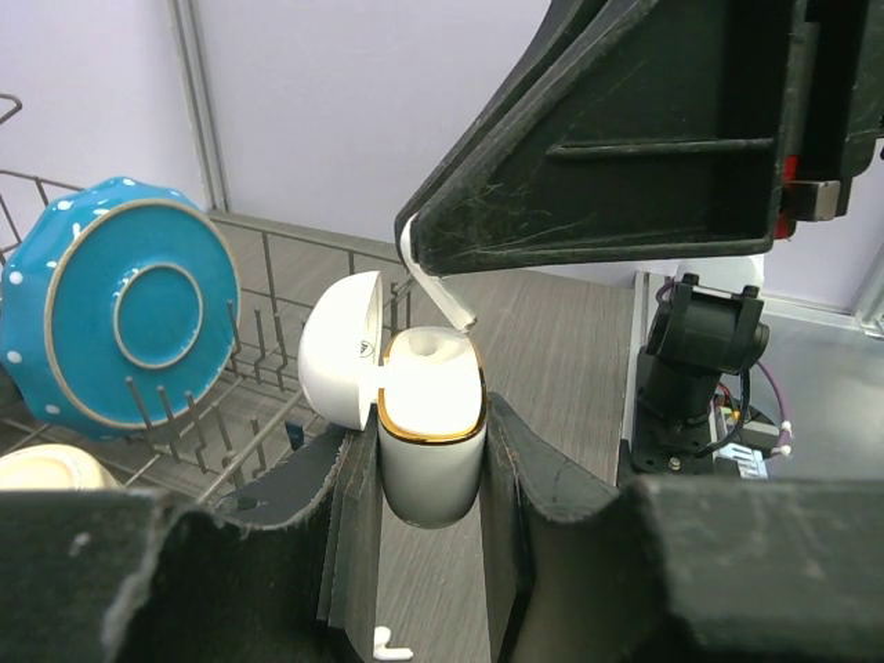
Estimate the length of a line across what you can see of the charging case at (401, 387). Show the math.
Real size ~ 5.2 cm
Opposite edges: (326, 291), (478, 485)
Size in pixels = sqrt((478 - 326)**2 + (485 - 291)**2) = 246 px
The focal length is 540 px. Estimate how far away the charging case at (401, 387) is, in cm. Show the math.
Depth = focal length * real size / size in pixels = 540 * 5.2 / 246 = 11.4 cm
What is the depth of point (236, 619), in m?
0.046
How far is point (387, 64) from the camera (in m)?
0.754
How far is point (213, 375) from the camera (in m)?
0.462
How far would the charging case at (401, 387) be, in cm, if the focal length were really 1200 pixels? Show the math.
Depth = focal length * real size / size in pixels = 1200 * 5.2 / 246 = 25.4 cm
